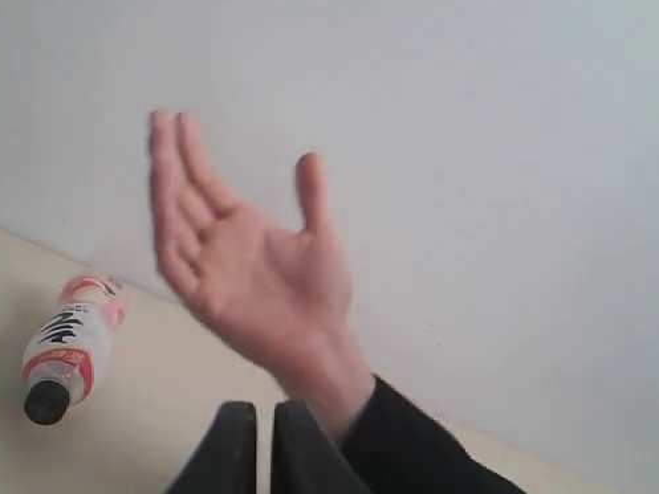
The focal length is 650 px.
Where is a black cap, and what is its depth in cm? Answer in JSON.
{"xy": [47, 401], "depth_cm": 48.6}
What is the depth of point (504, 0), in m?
0.58
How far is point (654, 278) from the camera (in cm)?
63.4
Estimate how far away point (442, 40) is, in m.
0.61
